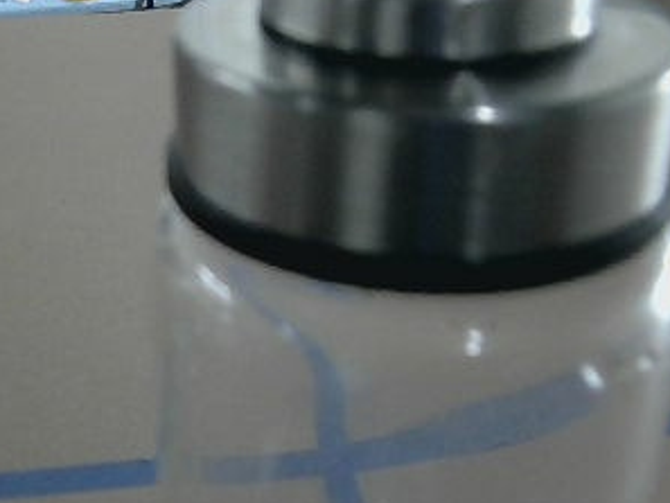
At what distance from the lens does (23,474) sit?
27.8 cm

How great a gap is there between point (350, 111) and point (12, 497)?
0.475 ft

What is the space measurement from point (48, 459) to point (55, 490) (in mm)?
13

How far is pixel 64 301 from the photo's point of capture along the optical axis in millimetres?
351

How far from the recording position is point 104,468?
0.925 ft

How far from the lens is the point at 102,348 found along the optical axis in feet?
1.081

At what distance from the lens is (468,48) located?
205mm

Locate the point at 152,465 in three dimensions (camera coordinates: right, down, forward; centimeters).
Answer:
(-5.0, 5.9, 28.4)

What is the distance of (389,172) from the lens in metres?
0.207

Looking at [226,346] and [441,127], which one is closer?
[441,127]

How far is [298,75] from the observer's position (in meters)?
0.209

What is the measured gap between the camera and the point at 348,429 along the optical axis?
235 millimetres

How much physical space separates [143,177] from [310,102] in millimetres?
242

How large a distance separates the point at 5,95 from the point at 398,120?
1.161 feet

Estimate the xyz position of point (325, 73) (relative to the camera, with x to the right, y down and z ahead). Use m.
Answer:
(-0.002, -0.035, 0.206)

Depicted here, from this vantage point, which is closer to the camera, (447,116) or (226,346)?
(447,116)

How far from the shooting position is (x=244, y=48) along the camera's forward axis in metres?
0.220

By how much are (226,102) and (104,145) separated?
25.5 cm

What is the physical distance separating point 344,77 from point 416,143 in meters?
0.019

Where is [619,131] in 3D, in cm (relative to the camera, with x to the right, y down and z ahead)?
(6.6, -2.8, 25.2)
